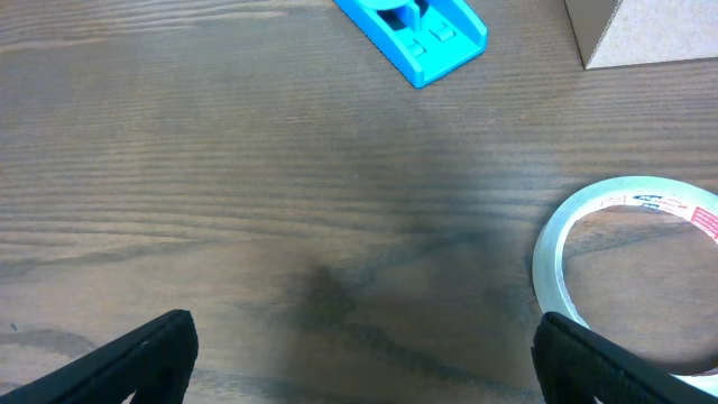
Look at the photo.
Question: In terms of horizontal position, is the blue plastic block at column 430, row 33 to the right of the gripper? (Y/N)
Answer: Y.

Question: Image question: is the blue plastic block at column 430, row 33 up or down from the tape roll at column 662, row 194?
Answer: Up.

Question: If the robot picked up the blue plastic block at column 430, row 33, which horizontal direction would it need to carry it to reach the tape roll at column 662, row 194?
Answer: Right.

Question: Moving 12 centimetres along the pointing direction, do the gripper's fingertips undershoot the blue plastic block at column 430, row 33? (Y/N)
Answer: Y.

